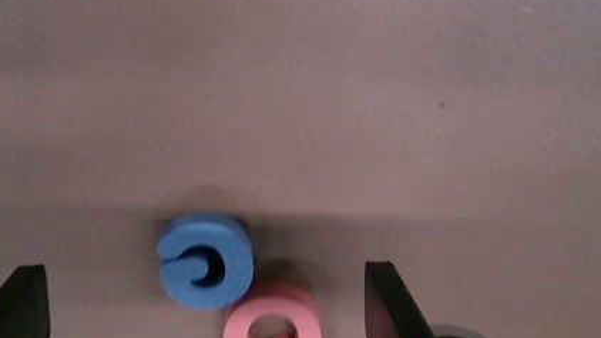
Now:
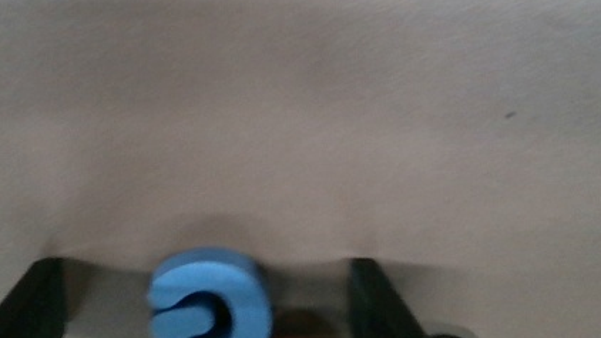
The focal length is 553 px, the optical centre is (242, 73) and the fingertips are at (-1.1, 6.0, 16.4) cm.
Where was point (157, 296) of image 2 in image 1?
[163, 250]
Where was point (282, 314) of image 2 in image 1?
[264, 261]
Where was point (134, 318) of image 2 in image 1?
[138, 252]
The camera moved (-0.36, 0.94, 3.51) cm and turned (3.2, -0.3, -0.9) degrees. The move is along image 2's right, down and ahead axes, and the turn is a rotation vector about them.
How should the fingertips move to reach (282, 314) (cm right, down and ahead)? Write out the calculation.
In image 1: (264, 261)
Lens distortion: small
Without the rotation = (264, 261) rotated by (-3.2, 0.3, 0.9) degrees = (264, 297)
Shift in x = 264 - 282 = -18 px
Pixels from centre = 264 - 242 = 22 px
Depth = (focal length · move right - pixels from centre · move ahead) / shift = (553 · (-0.36) - 22 · 3.51) / (-18) = (-199.08 - 77.22) / (-18) = -276.3 / (-18) = 15.4 cm
Right of the camera = (x - centre x) · depth / focal length = (282 - 242) · 15.4 / 553 = 1.1 cm
Down from the camera = (y - centre y) · depth / focal length = (314 - 73) · 15.4 / 553 = 6.7 cm
Offset = (right, down, depth) - fingertips = (1.1, 6.7, 15.4) - (-1.1, 6.0, 16.4) = (2.2, 0.7, -1.0) cm
Is that point where the fingertips would close? maybe
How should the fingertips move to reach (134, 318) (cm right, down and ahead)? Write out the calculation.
In image 1: (138, 252)
Lens distortion: too large to triangulate
Estimated depth ≈ 15.0 cm
Right of the camera = (x - centre x) · depth / focal length = (134 - 242) · 15.0 / 553 = -2.9 cm
Down from the camera = (y - centre y) · depth / focal length = (318 - 73) · 15.0 / 553 = 6.6 cm
Offset = (right, down, depth) - fingertips = (-2.9, 6.6, 15.0) - (-1.1, 6.0, 16.4) = (-1.8, 0.6, -1.4) cm
Is that point where the fingertips would close? yes
